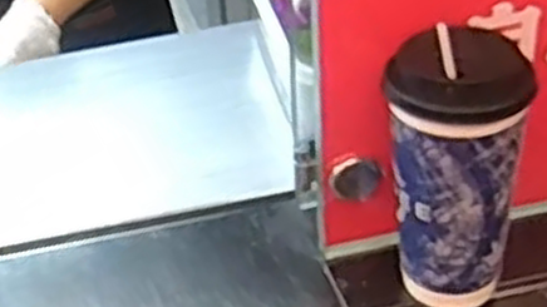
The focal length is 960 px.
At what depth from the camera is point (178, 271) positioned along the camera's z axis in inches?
27.99

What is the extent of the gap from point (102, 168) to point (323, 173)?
1.201 ft

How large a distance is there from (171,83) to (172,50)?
3.3 centimetres

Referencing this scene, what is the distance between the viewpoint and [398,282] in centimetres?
69.2

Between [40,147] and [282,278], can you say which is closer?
[282,278]

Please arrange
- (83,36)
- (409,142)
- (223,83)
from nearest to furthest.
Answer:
(409,142)
(223,83)
(83,36)

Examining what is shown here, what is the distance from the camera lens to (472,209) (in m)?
0.61

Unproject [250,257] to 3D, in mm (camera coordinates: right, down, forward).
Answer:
(-18, 77, 722)

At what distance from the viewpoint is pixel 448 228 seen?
62.2 centimetres

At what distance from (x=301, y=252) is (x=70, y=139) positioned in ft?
1.14

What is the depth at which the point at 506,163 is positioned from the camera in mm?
599

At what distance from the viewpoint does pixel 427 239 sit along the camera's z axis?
0.64 meters

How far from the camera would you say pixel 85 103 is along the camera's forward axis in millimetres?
966

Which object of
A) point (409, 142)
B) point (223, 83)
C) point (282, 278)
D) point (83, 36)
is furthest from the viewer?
point (83, 36)

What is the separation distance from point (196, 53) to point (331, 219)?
31.4cm

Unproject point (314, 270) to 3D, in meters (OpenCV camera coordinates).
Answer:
(0.029, 0.084, 0.708)

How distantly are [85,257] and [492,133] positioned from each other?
12.72 inches

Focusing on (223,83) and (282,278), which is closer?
(282,278)

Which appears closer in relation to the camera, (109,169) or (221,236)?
(221,236)

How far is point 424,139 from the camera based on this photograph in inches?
23.04

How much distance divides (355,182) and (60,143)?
1.236 feet

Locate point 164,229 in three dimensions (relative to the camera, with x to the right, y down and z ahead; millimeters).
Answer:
(-85, 60, 753)

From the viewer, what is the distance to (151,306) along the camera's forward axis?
2.242 ft
